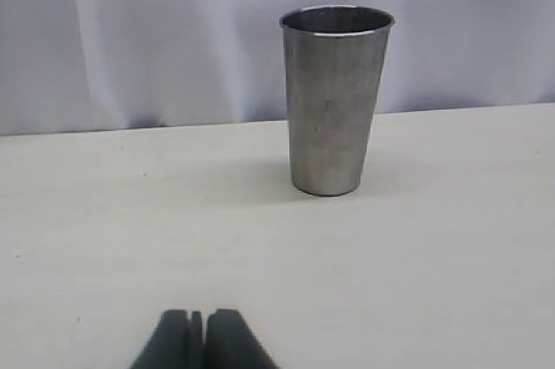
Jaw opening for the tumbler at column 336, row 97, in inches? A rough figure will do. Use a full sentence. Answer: The real-world width of the tumbler at column 336, row 97 is close to 3 in.
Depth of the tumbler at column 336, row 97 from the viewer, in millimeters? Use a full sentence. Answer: In this image, the depth of the tumbler at column 336, row 97 is roughly 482 mm.
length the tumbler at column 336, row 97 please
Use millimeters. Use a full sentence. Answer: The physical length of the tumbler at column 336, row 97 comes to roughly 162 mm.
